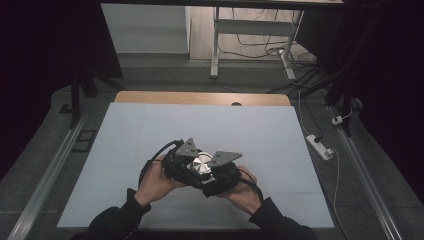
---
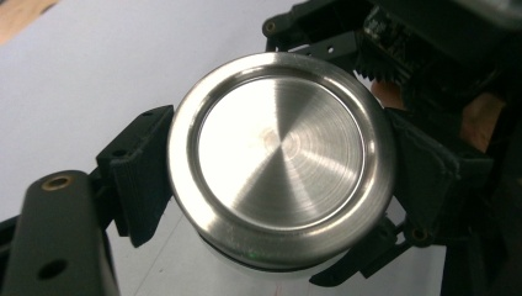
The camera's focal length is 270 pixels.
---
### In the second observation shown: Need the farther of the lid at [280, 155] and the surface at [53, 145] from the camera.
the surface at [53, 145]

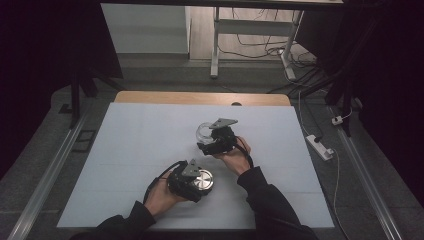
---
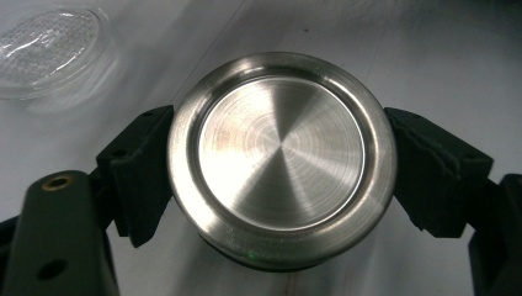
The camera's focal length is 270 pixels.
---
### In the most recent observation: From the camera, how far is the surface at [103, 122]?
5.5 in

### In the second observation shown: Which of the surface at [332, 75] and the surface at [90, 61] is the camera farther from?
the surface at [90, 61]

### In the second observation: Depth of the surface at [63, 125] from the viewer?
10.3 in

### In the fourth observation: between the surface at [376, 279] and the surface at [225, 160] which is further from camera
the surface at [376, 279]

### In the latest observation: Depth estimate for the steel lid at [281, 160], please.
3.2 in

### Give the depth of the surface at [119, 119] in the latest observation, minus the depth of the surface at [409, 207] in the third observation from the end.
2.1 in

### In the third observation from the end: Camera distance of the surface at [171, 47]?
12.2 in

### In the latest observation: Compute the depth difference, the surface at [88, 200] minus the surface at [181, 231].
-2.1 in

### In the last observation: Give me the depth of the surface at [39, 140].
5.4 in

